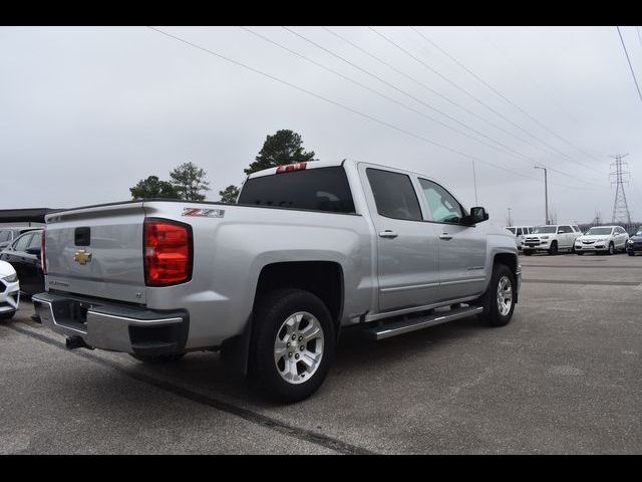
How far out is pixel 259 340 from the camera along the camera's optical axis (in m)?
3.51

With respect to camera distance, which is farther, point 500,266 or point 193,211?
point 500,266

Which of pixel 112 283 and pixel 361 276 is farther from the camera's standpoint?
pixel 361 276

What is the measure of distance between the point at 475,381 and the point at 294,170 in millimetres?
2688

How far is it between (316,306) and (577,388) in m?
2.25

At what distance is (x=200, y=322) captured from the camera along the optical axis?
10.6 ft

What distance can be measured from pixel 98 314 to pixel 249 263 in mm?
1031

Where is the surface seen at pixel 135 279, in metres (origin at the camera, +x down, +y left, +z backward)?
(0.25, 1.21, -3.24)

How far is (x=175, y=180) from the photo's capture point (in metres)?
72.1

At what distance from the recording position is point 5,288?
714 cm

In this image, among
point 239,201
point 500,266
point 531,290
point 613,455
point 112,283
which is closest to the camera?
point 613,455

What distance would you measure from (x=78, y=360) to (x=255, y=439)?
2925 mm

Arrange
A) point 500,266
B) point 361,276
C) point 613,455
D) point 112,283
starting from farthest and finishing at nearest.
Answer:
point 500,266 > point 361,276 > point 112,283 > point 613,455

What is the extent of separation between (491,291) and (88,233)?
4925 mm

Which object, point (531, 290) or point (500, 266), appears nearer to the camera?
point (500, 266)

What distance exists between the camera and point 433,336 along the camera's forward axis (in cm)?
625

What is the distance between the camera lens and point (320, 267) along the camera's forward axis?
13.7 ft

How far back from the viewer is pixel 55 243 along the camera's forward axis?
415 cm

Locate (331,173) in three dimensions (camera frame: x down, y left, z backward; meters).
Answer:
(-0.66, -0.10, -4.86)

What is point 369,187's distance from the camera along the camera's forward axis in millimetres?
4770

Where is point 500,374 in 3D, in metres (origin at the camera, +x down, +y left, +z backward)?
(1.21, -1.63, -4.52)

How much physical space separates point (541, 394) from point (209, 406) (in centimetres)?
260

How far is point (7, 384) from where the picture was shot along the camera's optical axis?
4.38 meters
